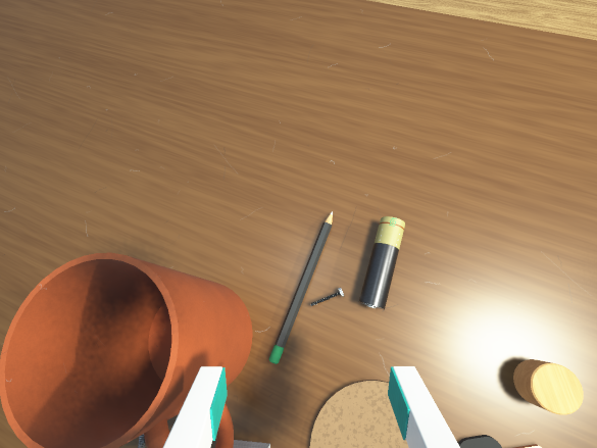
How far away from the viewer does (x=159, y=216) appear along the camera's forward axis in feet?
0.89

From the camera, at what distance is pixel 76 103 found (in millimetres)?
327

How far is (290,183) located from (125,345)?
17.1 centimetres

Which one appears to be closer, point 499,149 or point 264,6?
point 499,149

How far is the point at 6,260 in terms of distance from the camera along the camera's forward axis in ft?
0.92

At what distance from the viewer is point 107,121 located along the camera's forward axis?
313 mm

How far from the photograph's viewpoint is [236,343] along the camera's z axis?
19.5 centimetres

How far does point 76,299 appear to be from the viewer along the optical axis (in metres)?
0.17

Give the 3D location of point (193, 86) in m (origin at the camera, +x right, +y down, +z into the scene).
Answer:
(-0.105, -0.137, 0.311)

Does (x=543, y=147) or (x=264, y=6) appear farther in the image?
(x=264, y=6)

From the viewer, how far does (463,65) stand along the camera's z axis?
0.899ft

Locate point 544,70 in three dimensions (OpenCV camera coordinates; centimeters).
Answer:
(20.6, -12.8, 26.2)

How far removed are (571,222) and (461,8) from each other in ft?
4.20

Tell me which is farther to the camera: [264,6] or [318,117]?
[264,6]

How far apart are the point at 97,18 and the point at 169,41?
0.350 ft

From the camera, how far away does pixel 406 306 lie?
22.1cm

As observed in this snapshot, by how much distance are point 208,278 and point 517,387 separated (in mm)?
227
